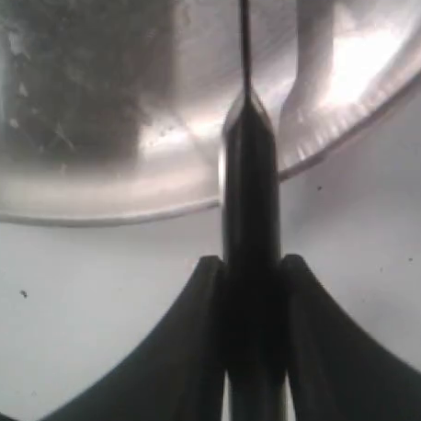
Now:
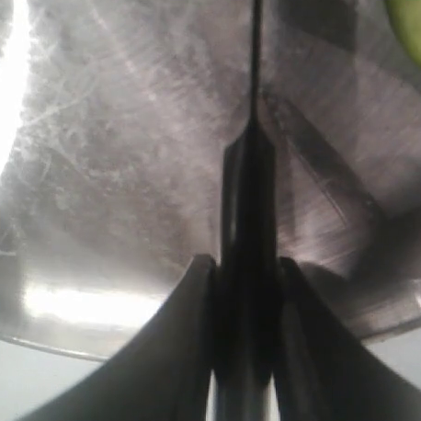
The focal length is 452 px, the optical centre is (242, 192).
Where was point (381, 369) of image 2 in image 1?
on the gripper
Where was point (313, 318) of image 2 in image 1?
on the gripper
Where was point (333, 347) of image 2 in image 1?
on the gripper
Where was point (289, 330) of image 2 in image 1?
on the gripper
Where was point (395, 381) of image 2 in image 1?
on the gripper
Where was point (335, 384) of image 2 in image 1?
on the gripper
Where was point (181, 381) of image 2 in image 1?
on the gripper
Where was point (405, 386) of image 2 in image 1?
on the gripper
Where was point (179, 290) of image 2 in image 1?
on the gripper
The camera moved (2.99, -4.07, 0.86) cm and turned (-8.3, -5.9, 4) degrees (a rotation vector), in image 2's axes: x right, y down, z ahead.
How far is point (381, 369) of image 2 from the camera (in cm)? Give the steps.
Same point in image 1: it moves with the camera, so can't triangulate
Depth by eye ≈ 7.0 cm
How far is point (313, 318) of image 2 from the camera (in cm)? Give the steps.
Same point in image 1: it moves with the camera, so can't triangulate
Depth by eye ≈ 8.8 cm
